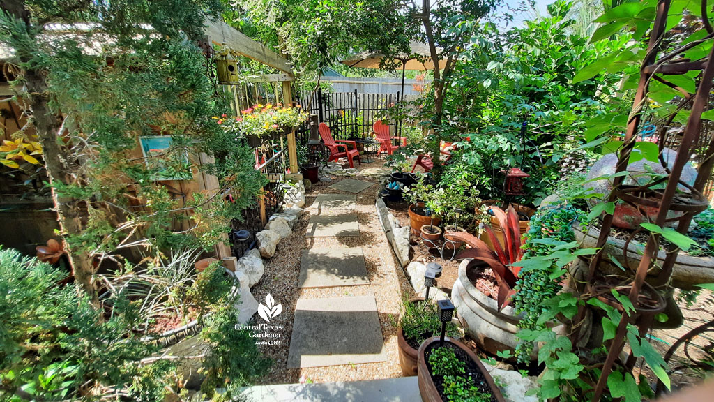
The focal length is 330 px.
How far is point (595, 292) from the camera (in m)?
0.981
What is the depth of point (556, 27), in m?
2.779
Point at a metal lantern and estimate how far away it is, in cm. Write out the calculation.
Position in the image: (445, 316)
Opposite edges: (442, 345), (446, 299)
Span in the image = sqrt((446 - 442)^2 + (345 - 299)^2) = 46 px
Actual span: about 22.7 cm
Depth = focal length * actual span / span in the image = 330 * 22.7 / 46 = 162.8 cm
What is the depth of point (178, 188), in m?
2.323
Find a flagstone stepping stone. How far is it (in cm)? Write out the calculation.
Position in the image: (335, 333)
Opposite edges: (291, 338), (381, 326)
Span in the image = sqrt((381 - 291)^2 + (338 - 326)^2) = 91 px
Actual span: about 60.4 cm
Depth = focal length * actual span / span in the image = 330 * 60.4 / 91 = 219.0 cm
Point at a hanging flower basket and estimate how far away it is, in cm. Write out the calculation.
Position in the image: (263, 122)
Opposite edges: (220, 126), (306, 118)
Span in the image = sqrt((306 - 220)^2 + (126 - 118)^2) = 86 px
Actual span: about 88.0 cm
Depth = focal length * actual span / span in the image = 330 * 88.0 / 86 = 337.7 cm
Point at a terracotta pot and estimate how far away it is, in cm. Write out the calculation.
Position in the image: (407, 350)
Opposite edges: (406, 376), (411, 298)
Span in the image = sqrt((411 - 406)^2 + (376 - 298)^2) = 78 px
Actual span: about 44.0 cm
Depth = focal length * actual span / span in the image = 330 * 44.0 / 78 = 186.2 cm
